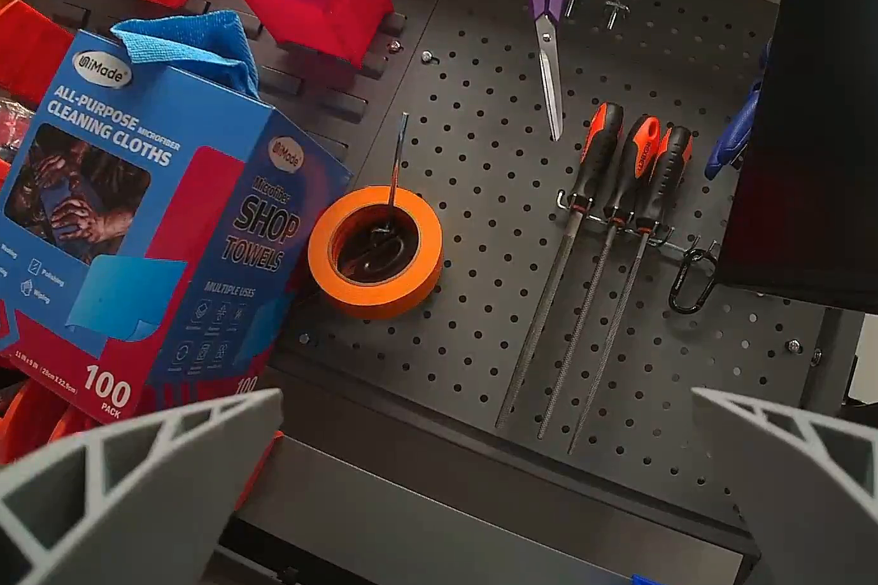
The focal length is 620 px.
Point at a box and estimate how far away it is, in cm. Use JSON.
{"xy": [133, 274], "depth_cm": 39.2}
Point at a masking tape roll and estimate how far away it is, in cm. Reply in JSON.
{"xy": [399, 292], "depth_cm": 51.6}
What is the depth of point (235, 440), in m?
0.093
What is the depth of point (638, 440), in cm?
53.4
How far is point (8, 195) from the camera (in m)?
0.412
